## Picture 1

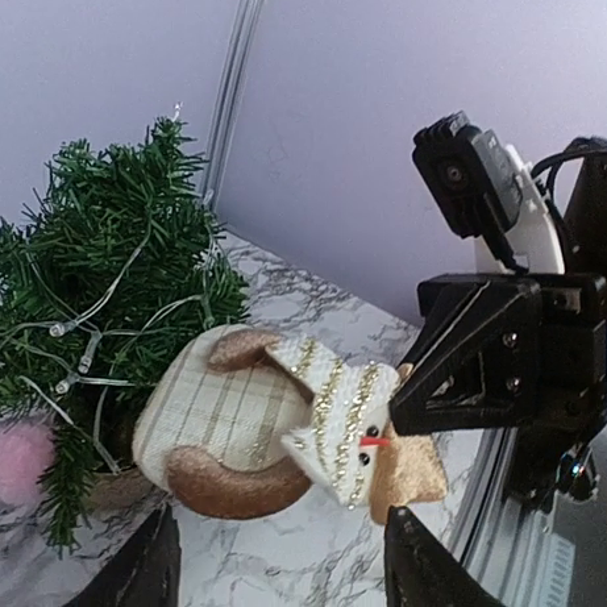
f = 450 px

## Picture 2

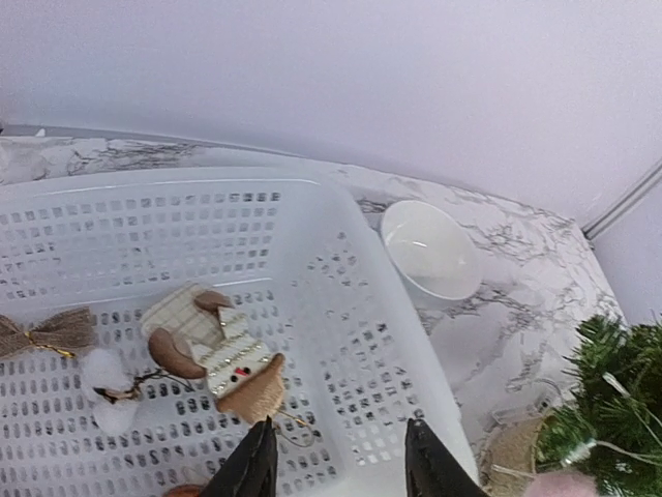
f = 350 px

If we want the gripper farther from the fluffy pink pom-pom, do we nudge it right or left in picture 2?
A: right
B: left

B: left

